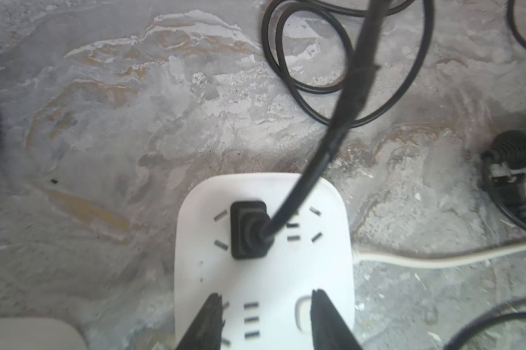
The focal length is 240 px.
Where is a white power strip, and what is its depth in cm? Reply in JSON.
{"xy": [264, 288], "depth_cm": 12.2}
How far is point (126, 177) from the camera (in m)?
0.139
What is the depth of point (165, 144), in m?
0.147
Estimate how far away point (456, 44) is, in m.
0.233
